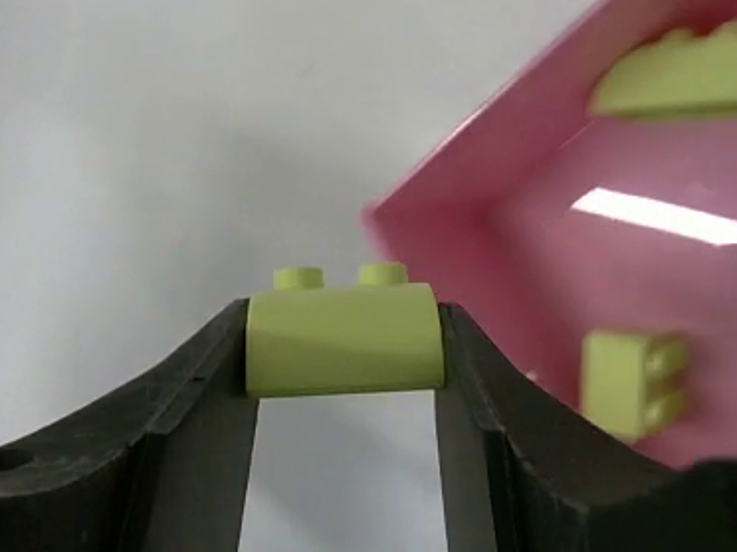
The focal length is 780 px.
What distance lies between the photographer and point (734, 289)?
0.831 feet

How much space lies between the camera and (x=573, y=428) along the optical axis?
0.290ft

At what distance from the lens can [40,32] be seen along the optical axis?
1.687 feet

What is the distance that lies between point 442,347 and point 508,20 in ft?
0.699

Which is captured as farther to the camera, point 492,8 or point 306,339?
point 492,8

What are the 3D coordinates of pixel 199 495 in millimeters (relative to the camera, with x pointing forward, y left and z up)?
(98, 21, -27)

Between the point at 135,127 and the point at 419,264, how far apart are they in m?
0.256

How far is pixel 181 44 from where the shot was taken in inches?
16.69

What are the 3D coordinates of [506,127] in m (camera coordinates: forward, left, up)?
(0.258, -0.046, 0.050)

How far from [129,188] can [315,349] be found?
0.357 meters

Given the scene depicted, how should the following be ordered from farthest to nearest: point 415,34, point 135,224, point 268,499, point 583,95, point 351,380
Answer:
point 135,224 → point 268,499 → point 415,34 → point 583,95 → point 351,380

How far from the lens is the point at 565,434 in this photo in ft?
0.281

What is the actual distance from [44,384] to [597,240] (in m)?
0.388

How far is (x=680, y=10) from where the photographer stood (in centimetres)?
23.8

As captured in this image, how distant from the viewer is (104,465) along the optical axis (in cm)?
7.3

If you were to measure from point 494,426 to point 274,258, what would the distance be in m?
0.303

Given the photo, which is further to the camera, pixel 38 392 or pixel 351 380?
pixel 38 392

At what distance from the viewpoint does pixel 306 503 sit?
0.376 metres

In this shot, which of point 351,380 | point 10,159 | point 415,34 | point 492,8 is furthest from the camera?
point 10,159

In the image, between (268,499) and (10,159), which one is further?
(10,159)

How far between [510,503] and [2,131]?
56.9 centimetres

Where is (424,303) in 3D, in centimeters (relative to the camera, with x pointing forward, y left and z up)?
(13.4, -1.0, -0.5)

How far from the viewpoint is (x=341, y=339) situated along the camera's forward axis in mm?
130
